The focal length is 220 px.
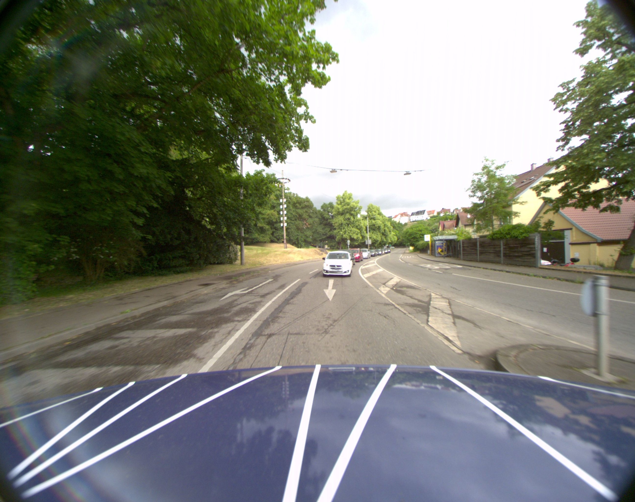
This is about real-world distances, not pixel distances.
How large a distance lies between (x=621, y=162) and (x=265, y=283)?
16.7 meters

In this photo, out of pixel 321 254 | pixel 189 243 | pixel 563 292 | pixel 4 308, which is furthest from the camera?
pixel 321 254

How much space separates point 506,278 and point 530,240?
4.40 metres

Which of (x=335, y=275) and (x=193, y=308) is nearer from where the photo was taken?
(x=193, y=308)

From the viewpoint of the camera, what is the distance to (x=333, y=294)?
27.3 ft

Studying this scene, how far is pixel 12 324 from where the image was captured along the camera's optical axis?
505 cm

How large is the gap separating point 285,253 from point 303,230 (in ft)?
121

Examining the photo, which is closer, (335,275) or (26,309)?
(26,309)

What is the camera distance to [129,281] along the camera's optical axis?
1190 cm

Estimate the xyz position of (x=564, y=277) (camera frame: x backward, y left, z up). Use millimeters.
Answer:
(-10197, -11252, -1090)

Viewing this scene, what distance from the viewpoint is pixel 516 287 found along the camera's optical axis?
910cm

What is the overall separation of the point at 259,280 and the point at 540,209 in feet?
101

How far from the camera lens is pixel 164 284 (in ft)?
35.4

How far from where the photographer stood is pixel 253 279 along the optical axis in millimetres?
13127

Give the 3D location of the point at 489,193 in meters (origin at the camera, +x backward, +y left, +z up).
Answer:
(-17.55, -13.45, 4.71)

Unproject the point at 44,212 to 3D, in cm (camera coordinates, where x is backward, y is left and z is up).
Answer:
(-605, 744, 110)

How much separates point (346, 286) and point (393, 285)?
7.01 ft

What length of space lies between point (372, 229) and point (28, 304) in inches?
2590

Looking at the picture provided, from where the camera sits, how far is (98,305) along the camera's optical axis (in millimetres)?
6923

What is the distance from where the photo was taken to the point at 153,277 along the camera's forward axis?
42.3 feet

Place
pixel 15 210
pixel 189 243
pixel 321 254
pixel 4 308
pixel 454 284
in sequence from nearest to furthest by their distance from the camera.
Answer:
pixel 15 210, pixel 4 308, pixel 454 284, pixel 189 243, pixel 321 254

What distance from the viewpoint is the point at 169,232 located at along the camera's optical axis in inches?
494
